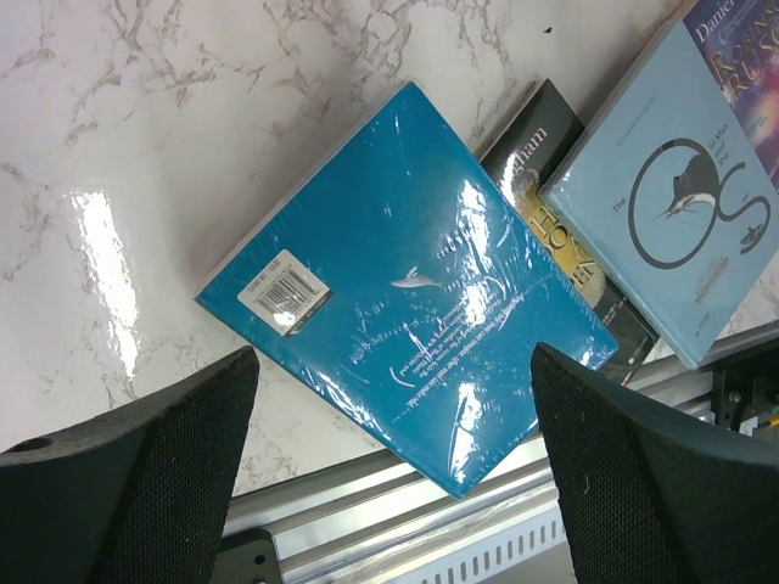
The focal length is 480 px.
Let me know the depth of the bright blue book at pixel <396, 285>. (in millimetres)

It's roughly 256 millimetres from the lens.

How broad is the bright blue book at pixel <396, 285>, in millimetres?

I'd estimate 147 millimetres.

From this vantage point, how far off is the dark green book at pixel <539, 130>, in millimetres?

297 millimetres.

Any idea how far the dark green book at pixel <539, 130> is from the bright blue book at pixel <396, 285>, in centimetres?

Estimated: 13.9 centimetres.

